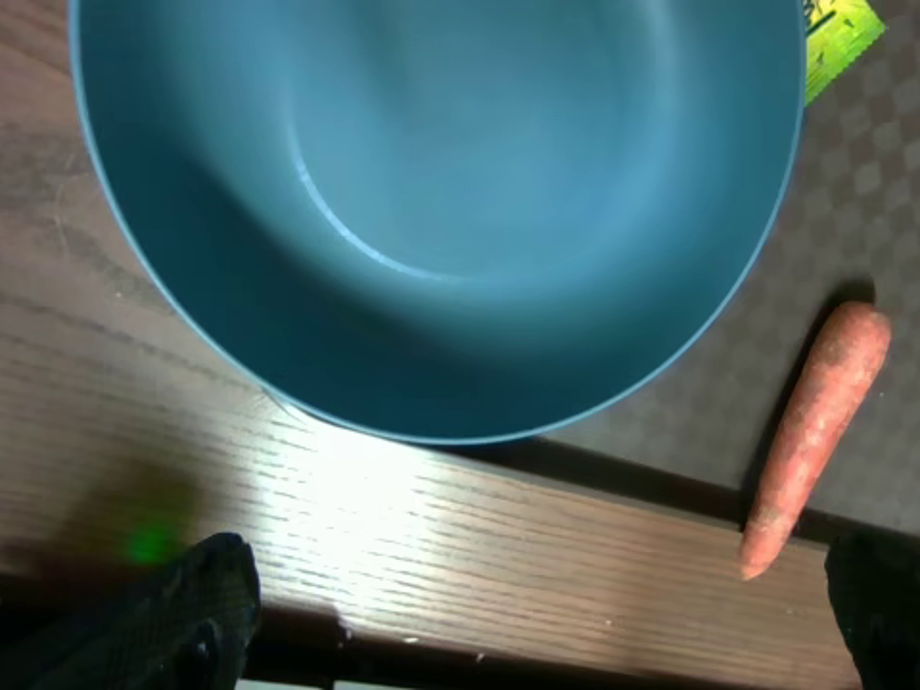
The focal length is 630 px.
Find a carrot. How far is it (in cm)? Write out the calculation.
Location: (846, 357)
Opposite edges: (740, 554), (872, 308)
Span in pixels = √((872 - 740)² + (554 - 308)²) = 279 px
True span ≈ 12.5 cm
Depth = focal length × true span / span in pixels = 630 × 12.5 / 279 = 28.2 cm
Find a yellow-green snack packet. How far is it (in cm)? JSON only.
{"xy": [846, 27], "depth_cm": 22.7}
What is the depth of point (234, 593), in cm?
8.9
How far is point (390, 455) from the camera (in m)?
0.264
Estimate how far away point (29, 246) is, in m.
0.210
